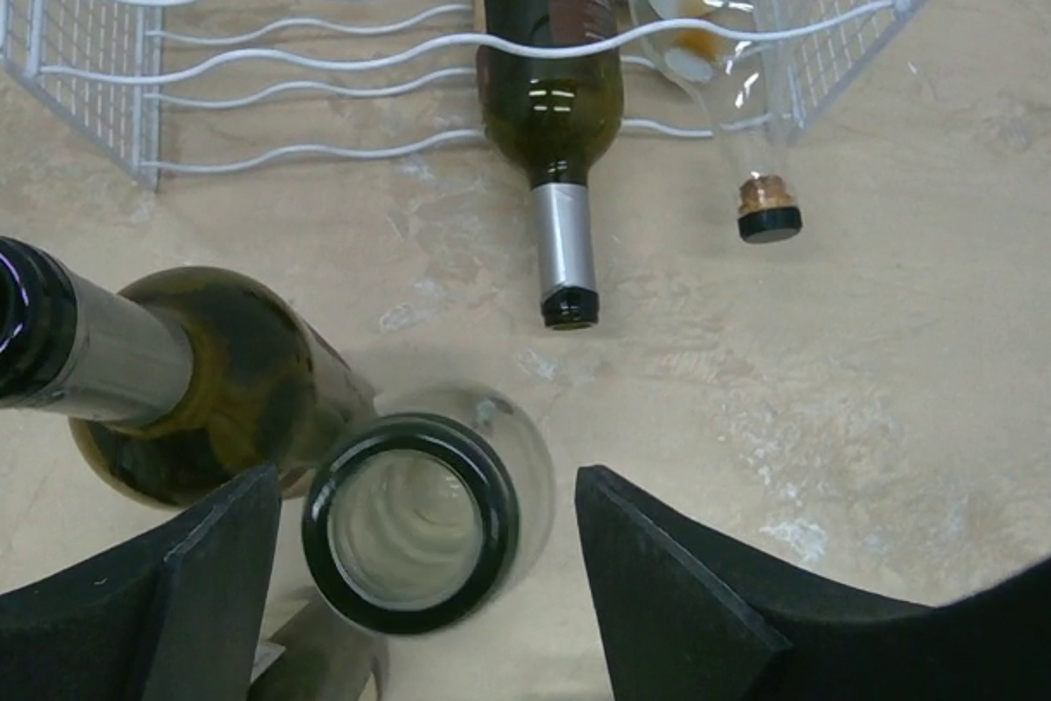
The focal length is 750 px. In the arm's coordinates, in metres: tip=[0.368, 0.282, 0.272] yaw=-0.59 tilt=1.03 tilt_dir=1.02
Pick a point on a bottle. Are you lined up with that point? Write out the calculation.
Bottle: at (199, 386)
Where the gripper would land if lowered straight down: (426, 481)
Offset right in the image ≈ -0.059 m
Offset up in the image ≈ 0.025 m
Image right, in the arm's axes = (cos(yaw), sin(yaw)) = (cos(-0.59), sin(-0.59)) = (0.831, -0.556)
Image up, in the arm's axes = (-sin(yaw), cos(yaw)) = (0.556, 0.831)
Move = offset right * image right + offset up * image up = -0.059 * (0.831, -0.556) + 0.025 * (0.556, 0.831) = (-0.035, 0.054) m
New position = tip + move = (0.368, 0.282) + (-0.035, 0.054) = (0.333, 0.336) m
Distance to move = sqrt((-0.035)^2 + 0.054^2) = 0.064 m
Lined up (within 0.02 m)? 0.064 >= 0.02, so no
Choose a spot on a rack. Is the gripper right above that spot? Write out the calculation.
Rack: at (219, 54)
Where the gripper would land if lowered straight down: (426, 481)
Offset right in the image ≈ -0.140 m
Offset up in the image ≈ 0.263 m
Image right, in the arm's axes = (cos(yaw), sin(yaw)) = (cos(-0.59), sin(-0.59)) = (0.831, -0.556)
Image up, in the arm's axes = (-sin(yaw), cos(yaw)) = (0.556, 0.831)
Move = offset right * image right + offset up * image up = -0.140 * (0.831, -0.556) + 0.263 * (0.556, 0.831) = (0.030, 0.296) m
New position = tip + move = (0.368, 0.282) + (0.030, 0.296) = (0.398, 0.578) m
Distance to move = sqrt(0.030^2 + 0.296^2) = 0.298 m
Lined up (within 0.02 m)? 0.298 >= 0.02, so no
